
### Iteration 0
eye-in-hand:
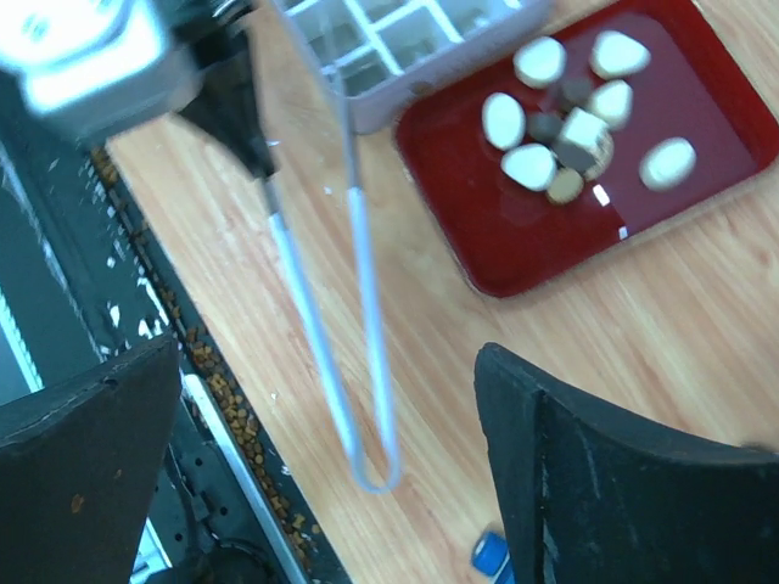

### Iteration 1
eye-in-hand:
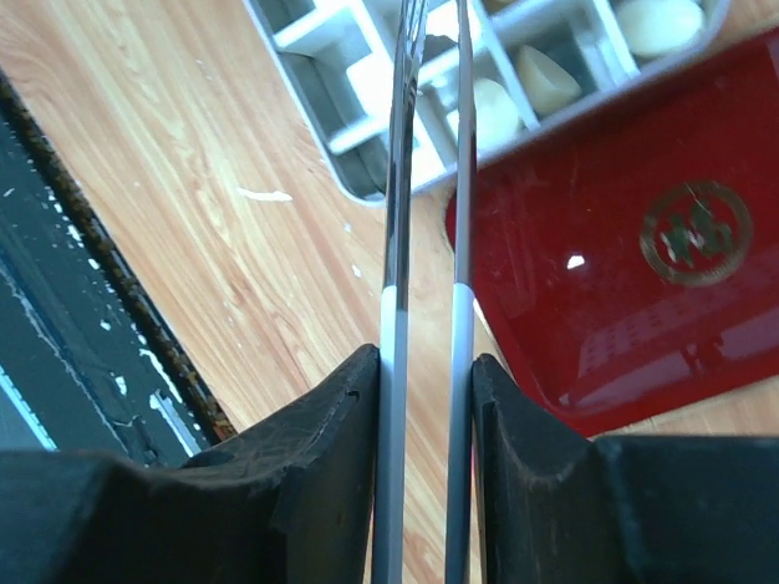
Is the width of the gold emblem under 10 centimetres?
yes
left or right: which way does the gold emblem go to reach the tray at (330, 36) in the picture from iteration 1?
left
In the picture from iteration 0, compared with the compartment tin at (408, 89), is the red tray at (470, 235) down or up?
down
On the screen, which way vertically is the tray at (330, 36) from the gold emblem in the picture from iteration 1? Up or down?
up
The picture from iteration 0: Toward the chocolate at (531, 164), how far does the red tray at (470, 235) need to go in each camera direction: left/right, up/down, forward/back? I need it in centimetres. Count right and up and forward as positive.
(3.9, 4.8, -1.9)
